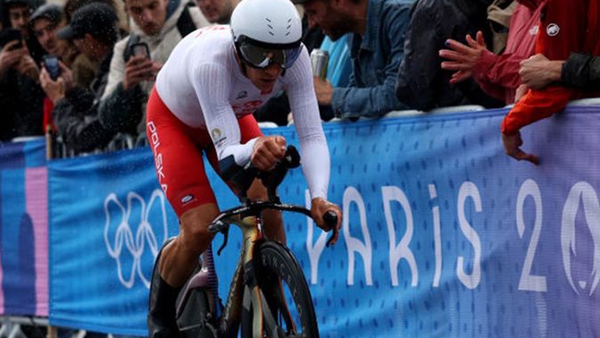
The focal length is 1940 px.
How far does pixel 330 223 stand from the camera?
7.68m

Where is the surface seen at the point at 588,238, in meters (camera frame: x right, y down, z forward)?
(1.17, 0.28, 7.91)

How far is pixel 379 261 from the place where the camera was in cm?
924

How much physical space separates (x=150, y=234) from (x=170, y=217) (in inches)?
11.5

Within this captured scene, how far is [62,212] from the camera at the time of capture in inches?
474

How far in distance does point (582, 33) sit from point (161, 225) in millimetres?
3372

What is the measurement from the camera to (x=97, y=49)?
12.0 m

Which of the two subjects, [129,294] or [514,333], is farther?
[129,294]

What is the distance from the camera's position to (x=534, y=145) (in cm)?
826

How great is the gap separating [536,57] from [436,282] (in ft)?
4.20

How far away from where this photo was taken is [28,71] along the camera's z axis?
12.9 m

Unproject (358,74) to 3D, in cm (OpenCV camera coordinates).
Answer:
(30, -48, 986)

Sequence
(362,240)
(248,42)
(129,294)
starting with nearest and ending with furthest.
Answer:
(248,42) → (362,240) → (129,294)

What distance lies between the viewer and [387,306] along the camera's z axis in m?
9.18

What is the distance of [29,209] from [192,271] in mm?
4024

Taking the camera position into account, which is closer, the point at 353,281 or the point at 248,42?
the point at 248,42

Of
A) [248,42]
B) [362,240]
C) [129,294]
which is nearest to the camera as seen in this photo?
[248,42]

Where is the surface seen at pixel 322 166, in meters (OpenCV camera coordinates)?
(0.10, -0.01, 8.14)

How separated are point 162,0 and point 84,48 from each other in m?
0.88

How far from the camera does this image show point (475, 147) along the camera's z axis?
8616 millimetres

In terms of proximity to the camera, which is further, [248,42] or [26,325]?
[26,325]

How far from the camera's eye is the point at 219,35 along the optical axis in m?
8.18

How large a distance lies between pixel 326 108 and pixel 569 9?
6.82 feet
